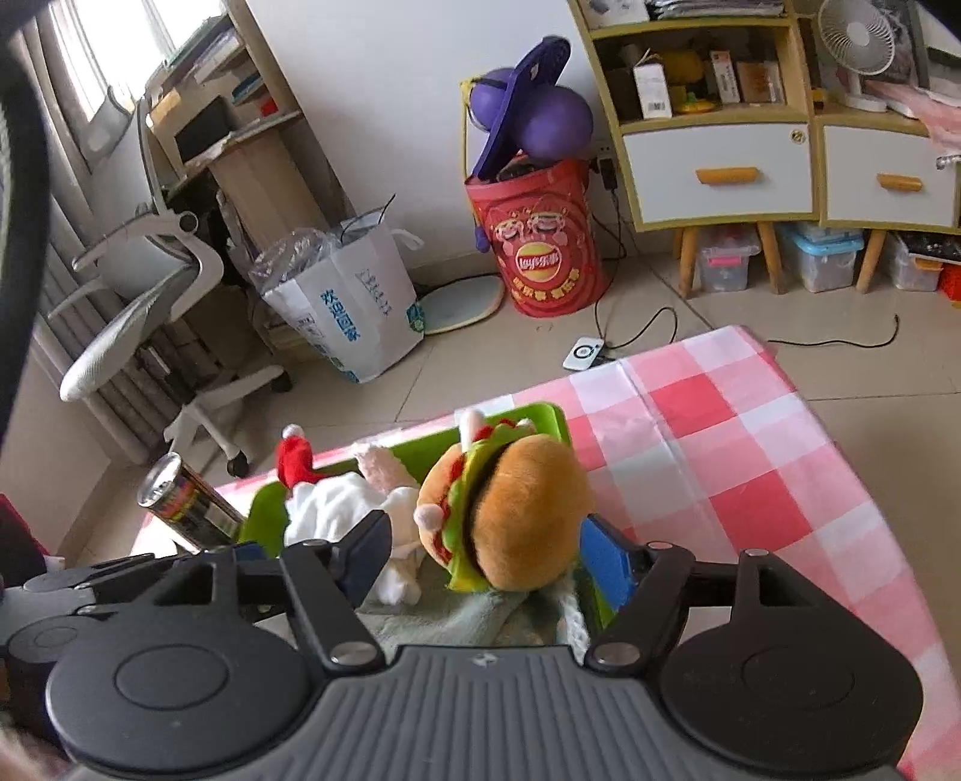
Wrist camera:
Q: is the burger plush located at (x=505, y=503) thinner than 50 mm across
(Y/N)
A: N
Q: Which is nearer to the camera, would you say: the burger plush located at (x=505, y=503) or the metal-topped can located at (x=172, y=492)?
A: The burger plush is closer to the camera.
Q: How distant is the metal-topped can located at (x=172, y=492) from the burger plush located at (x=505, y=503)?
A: Looks like 26.4 cm.
